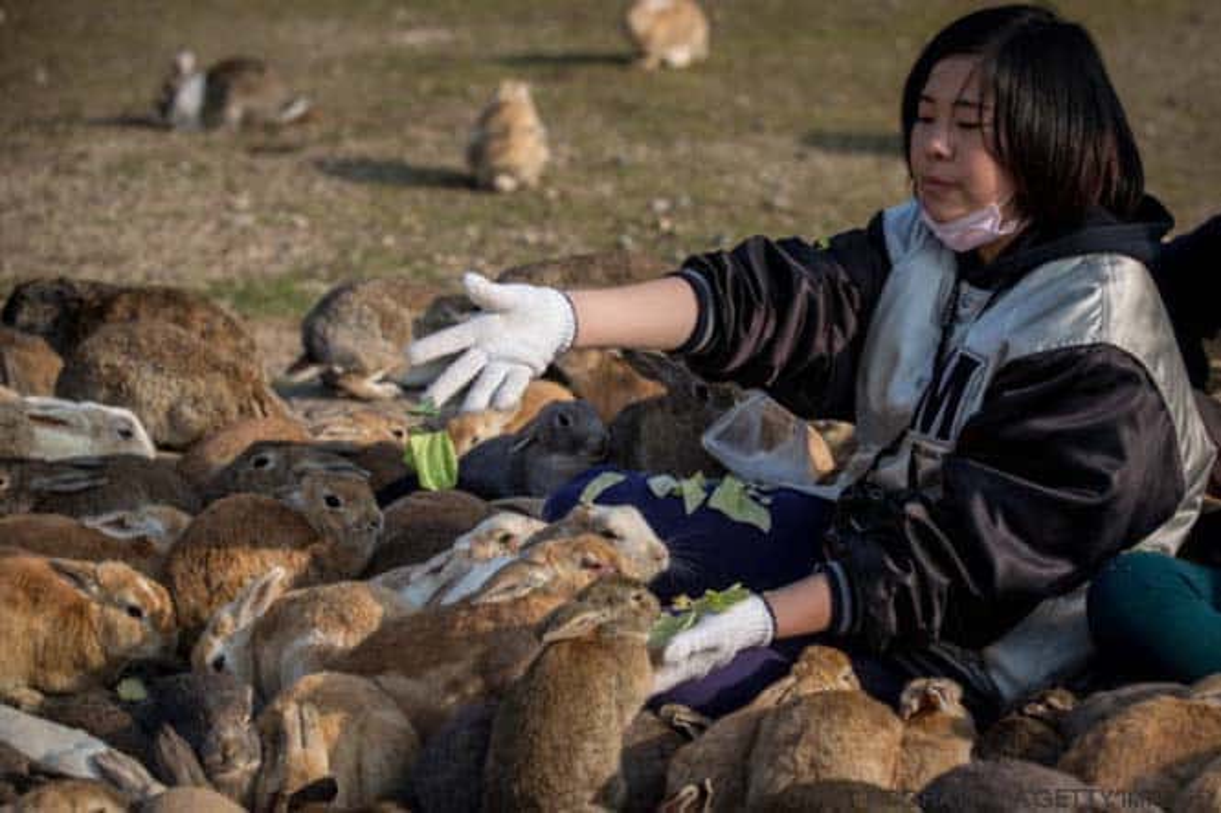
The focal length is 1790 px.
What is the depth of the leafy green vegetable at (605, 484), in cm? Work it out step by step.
Opposite edges: (579, 503), (621, 472)
Actual span ≈ 12.9 cm
Apparent span = √((621 − 579)² + (503 − 472)²) = 52 px
Depth = focal length × actual span ÷ apparent span = 1790 × 12.9 ÷ 52 = 444.1 cm
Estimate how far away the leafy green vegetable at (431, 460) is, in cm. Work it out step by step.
Opposite edges: (432, 430), (432, 491)
Actual span ≈ 16.4 cm
Apparent span = 491 − 430 = 61 px
Depth = focal length × actual span ÷ apparent span = 1790 × 16.4 ÷ 61 = 481.2 cm
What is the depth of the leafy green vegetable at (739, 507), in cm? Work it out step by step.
Opposite edges: (712, 491), (771, 525)
Actual span ≈ 16.4 cm
Apparent span = √((771 − 712)² + (525 − 491)²) = 68 px
Depth = focal length × actual span ÷ apparent span = 1790 × 16.4 ÷ 68 = 431.7 cm
